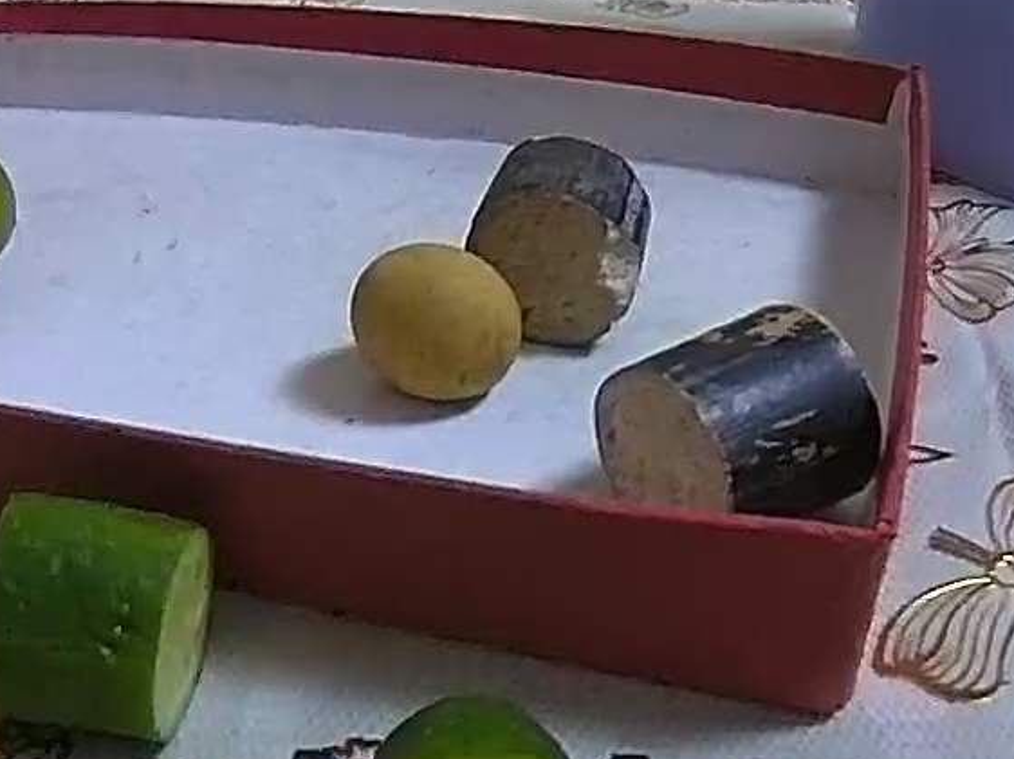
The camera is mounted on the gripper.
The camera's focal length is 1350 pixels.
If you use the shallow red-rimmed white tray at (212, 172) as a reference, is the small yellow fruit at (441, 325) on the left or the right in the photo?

right

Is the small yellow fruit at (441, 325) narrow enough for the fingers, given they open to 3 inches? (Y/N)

Y

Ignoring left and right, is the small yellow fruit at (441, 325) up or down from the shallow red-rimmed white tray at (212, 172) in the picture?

down

